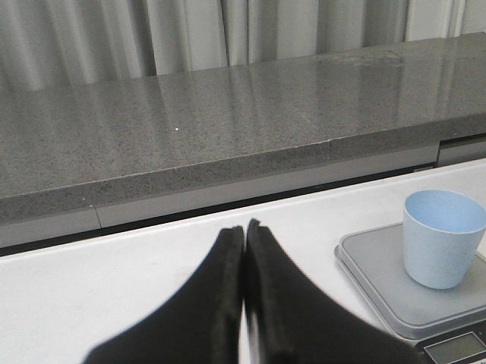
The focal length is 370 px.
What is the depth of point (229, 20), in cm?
107.2
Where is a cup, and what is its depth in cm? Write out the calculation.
Position in the image: (444, 221)
Endpoints: (444, 190), (444, 288)
Size in the image = 288 - 190 = 98 px
True size ≈ 10.0 cm
Distance = focal length × true size / size in the image = 370 × 10.0 / 98 = 37.8 cm
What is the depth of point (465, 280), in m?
0.396
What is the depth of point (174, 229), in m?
0.575
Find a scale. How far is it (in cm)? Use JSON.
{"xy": [443, 321], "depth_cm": 35.8}
